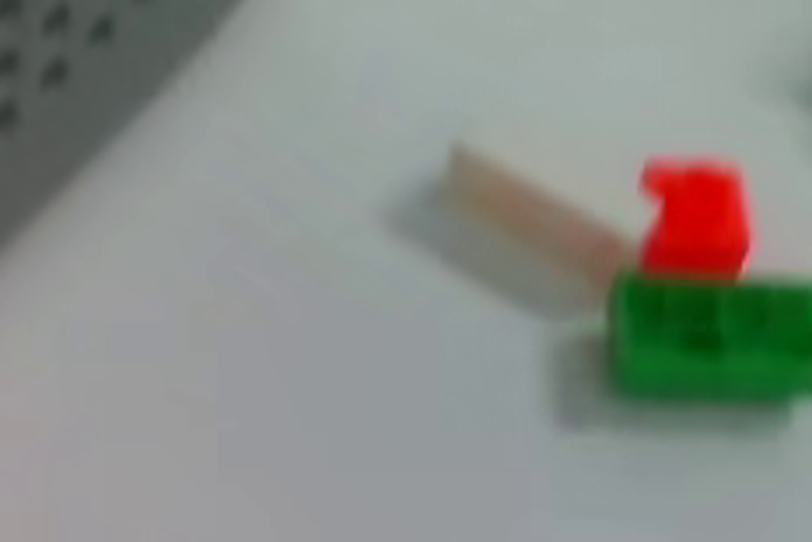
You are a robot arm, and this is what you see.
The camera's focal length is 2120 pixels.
camera range to the green block at (691, 340): 12 in.
the dark red block at (701, 236) distance to camera: 13 in.
